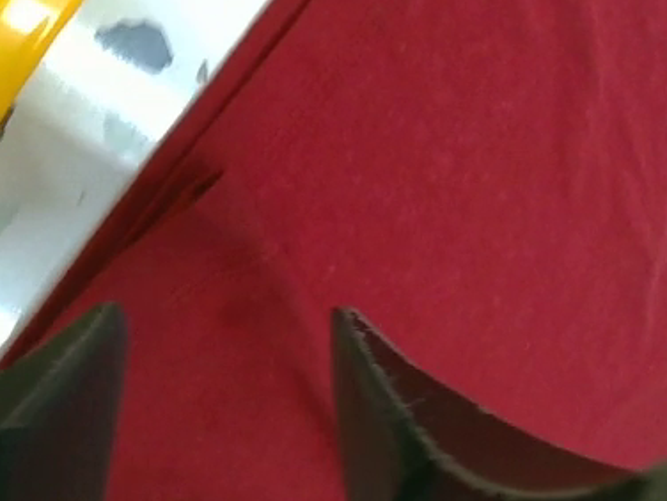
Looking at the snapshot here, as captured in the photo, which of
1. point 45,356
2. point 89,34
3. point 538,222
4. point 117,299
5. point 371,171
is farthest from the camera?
point 538,222

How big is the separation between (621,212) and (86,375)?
239 mm

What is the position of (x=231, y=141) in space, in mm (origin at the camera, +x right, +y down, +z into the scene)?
(-28, -29, 184)

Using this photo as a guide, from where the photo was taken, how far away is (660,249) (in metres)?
0.313

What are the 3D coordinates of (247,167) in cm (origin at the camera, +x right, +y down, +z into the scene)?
(-2.4, -2.3, 18.9)

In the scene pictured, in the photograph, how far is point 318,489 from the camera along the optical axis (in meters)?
0.248

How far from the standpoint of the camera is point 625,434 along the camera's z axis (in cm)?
35.3

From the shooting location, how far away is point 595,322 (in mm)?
306

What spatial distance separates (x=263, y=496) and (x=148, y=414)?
0.060 m

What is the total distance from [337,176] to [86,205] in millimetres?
75

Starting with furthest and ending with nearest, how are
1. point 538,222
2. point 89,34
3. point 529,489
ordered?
point 538,222 → point 89,34 → point 529,489

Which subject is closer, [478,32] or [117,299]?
[117,299]

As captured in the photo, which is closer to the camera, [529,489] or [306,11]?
[529,489]

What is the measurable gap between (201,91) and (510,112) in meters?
0.111

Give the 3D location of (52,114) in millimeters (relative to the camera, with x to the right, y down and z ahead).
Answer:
(-67, -32, 157)

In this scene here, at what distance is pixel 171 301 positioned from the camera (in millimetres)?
185

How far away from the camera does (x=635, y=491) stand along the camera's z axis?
40 millimetres

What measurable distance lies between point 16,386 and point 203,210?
9.4 cm

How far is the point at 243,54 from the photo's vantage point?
178mm

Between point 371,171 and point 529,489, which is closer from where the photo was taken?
point 529,489

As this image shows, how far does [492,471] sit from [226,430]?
0.158m

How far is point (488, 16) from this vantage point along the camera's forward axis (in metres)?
0.217

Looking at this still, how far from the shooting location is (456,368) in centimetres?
26.7
